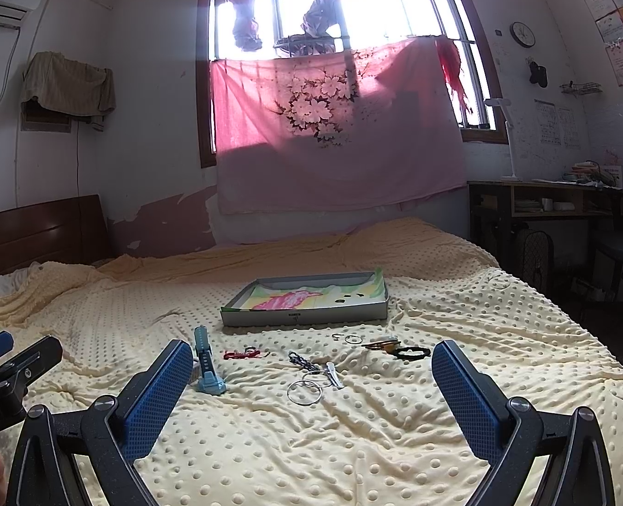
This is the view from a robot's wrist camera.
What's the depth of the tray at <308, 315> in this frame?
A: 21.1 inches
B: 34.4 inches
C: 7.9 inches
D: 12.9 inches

A

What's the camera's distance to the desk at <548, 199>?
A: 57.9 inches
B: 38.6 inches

B

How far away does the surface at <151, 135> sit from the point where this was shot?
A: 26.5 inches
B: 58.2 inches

B

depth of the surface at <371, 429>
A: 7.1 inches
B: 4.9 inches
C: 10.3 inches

C

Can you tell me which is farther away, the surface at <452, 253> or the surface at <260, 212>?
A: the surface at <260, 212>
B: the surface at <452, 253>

A

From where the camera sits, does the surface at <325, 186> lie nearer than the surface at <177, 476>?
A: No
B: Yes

A

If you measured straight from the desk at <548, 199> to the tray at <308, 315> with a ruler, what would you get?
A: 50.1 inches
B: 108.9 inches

A

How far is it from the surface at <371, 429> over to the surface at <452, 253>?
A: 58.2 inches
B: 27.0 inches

B

